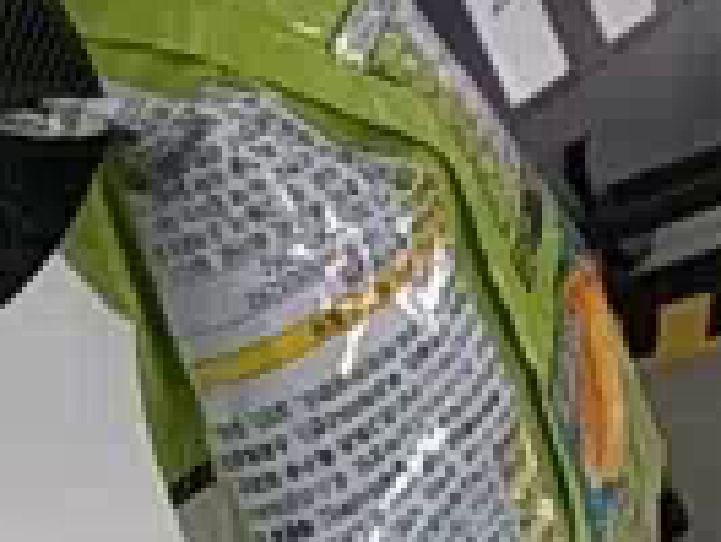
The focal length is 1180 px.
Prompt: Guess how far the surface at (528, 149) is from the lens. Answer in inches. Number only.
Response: 96.4

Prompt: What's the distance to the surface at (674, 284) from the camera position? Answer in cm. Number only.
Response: 143.2

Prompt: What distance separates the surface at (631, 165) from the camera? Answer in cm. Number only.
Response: 291.0

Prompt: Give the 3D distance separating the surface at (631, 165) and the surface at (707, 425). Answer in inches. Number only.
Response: 33.5

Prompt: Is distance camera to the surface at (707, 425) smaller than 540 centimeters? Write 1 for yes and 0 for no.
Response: 1

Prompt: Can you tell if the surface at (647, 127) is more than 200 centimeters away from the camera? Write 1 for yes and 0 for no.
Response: 1

